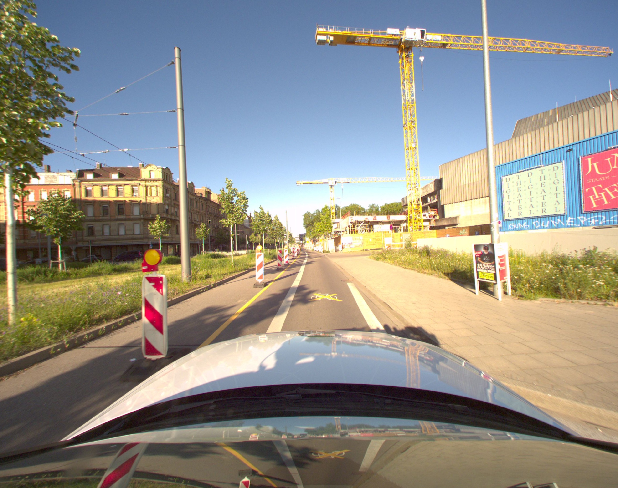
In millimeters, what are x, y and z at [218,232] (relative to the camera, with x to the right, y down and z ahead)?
(-28150, -3081, 68905)

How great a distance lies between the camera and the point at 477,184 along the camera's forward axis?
44.0 meters

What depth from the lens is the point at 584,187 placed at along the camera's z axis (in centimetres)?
1798

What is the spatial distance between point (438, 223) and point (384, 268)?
4596 cm

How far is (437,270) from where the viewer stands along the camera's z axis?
9.22 m

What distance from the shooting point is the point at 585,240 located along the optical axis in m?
7.61

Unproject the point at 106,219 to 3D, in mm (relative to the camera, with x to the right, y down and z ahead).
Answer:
(-41633, -4586, 46595)

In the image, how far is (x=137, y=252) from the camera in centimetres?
4348

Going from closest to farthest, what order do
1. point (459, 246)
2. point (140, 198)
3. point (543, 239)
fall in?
point (543, 239), point (459, 246), point (140, 198)

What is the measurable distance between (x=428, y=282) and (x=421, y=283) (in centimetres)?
36

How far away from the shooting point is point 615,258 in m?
6.08

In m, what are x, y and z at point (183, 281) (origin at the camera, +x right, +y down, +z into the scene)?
(-5.19, 1.55, 9.26)

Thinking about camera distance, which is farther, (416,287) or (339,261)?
(339,261)

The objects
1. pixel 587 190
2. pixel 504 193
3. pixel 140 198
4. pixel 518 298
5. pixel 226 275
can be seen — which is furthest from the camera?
pixel 140 198

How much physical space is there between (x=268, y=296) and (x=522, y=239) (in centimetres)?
1076

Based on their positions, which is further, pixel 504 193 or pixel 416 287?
pixel 504 193

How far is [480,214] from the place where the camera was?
43.8m

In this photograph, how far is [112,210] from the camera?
4684cm

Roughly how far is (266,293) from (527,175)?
86.3 feet

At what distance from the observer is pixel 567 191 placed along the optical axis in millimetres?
18886

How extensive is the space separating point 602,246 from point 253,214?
970 inches

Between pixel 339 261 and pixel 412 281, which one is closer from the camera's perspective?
pixel 412 281

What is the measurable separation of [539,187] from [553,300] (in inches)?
883
